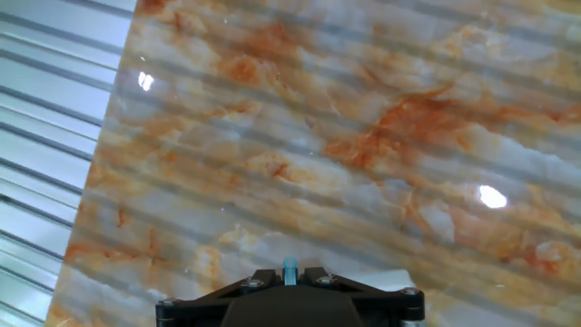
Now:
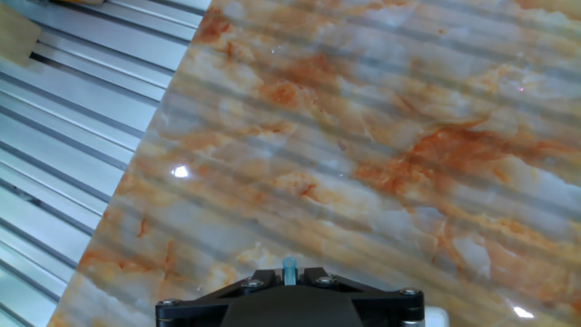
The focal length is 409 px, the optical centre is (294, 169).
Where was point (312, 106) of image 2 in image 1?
[275, 82]
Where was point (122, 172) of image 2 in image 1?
[88, 163]
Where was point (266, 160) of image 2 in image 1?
[235, 142]
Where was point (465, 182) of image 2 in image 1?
[430, 152]
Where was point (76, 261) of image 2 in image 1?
[61, 254]
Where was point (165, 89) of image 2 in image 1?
[116, 71]
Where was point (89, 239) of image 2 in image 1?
[69, 232]
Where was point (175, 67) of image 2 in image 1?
[122, 45]
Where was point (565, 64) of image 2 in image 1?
[529, 22]
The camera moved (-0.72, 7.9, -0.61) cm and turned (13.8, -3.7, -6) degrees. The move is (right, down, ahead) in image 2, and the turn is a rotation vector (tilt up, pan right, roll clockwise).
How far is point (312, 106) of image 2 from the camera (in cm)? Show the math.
In image 1: (275, 82)
Lens distortion: small
With the camera's turn undone = (275, 82) rotated by (-13.8, 3.7, 6) degrees = (306, 182)
Shift in y = 182 - 106 = 76 px
Pixels from centre = 182 - 169 = 13 px
Depth = (focal length * move down - pixels from centre * move ahead) / shift = (409 * 7.9 - 13 * (-0.61)) / 76 = (3231.1 - (-7.93)) / 76 = 3239.03 / 76 = 42.6 cm
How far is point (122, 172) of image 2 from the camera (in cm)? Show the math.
In image 1: (88, 163)
Lens distortion: small
With the camera's turn undone = (88, 163) rotated by (-13.8, 3.7, 6) degrees = (113, 241)
Shift in y = 241 - 172 = 69 px
Pixels from centre = 241 - 169 = 72 px
Depth = (focal length * move down - pixels from centre * move ahead) / shift = (409 * 7.9 - 72 * (-0.61)) / 69 = (3231.1 - (-43.92)) / 69 = 3275.02 / 69 = 47.5 cm
